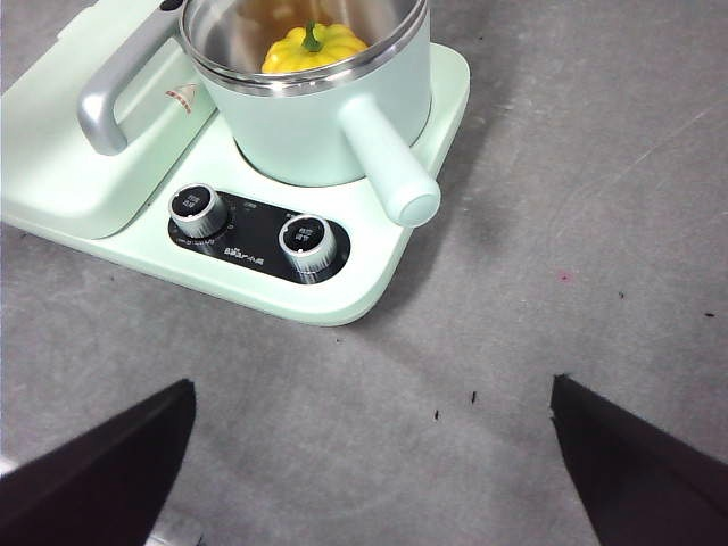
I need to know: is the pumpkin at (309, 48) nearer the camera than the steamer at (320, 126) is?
No
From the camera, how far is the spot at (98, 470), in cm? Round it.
9 cm
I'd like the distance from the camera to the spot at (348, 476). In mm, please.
312 mm
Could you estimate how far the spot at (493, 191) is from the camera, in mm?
409 mm
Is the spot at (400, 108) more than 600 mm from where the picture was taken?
No
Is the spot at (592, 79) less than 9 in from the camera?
No
